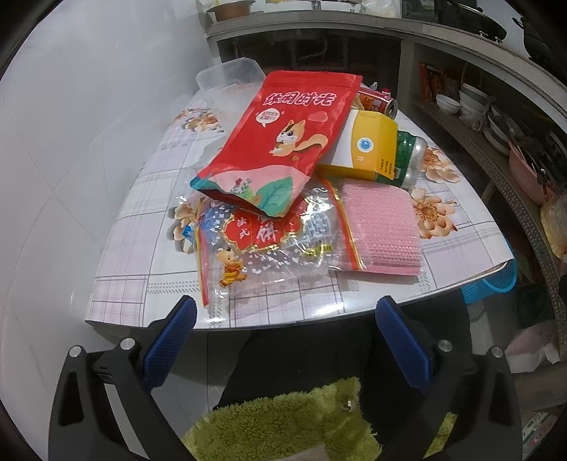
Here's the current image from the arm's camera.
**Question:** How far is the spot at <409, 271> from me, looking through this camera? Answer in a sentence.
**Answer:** The distance from the camera to the spot at <409, 271> comes out to 16.9 cm.

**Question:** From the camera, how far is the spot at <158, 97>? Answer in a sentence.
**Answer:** The estimated depth of the spot at <158, 97> from the camera is 41.6 cm.

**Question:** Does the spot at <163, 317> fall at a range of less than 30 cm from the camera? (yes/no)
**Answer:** Yes

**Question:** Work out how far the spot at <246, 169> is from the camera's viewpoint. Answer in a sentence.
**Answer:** The camera depth at the spot at <246, 169> is 21.4 cm.

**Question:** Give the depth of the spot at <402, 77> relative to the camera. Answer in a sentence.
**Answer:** The camera depth at the spot at <402, 77> is 77.2 cm.

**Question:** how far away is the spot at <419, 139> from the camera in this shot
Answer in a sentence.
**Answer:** The spot at <419, 139> appears at a camera distance of 20.0 cm.

